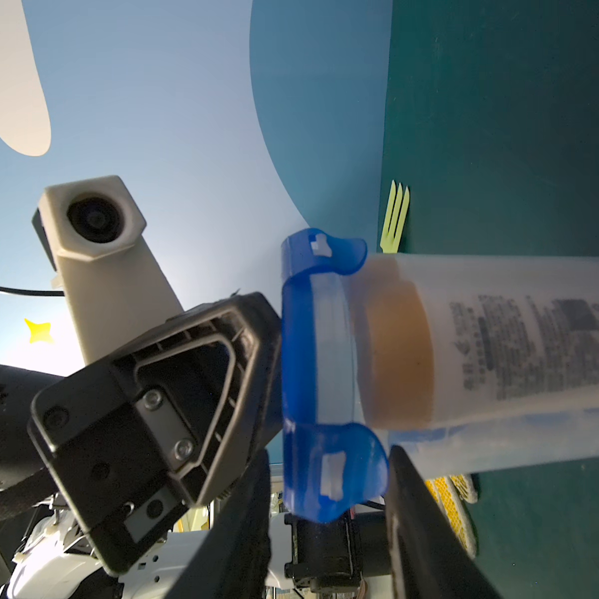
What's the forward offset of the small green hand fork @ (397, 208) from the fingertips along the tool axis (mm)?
Approximately 366 mm.
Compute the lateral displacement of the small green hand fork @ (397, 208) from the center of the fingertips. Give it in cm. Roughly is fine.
It comes to 10 cm right.
